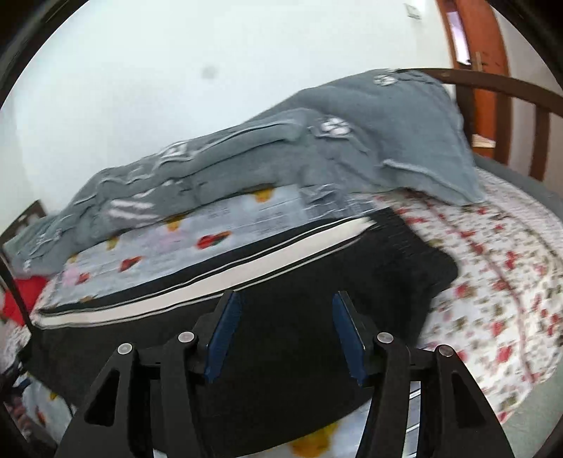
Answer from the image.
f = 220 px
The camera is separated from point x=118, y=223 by 18.8 in.
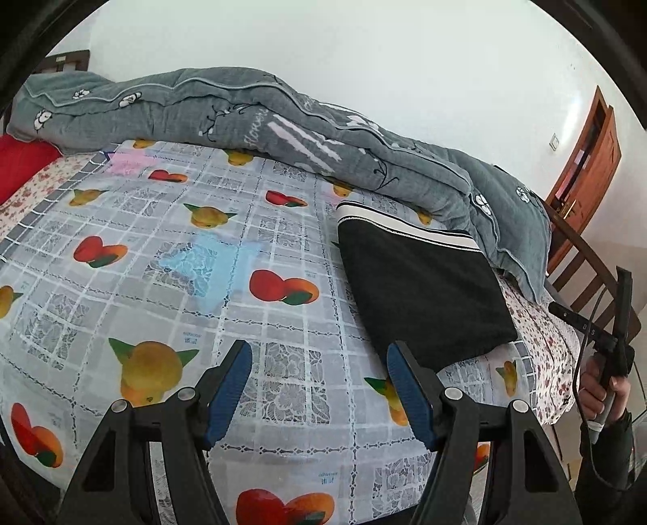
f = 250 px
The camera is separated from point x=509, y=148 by 29.4 in.
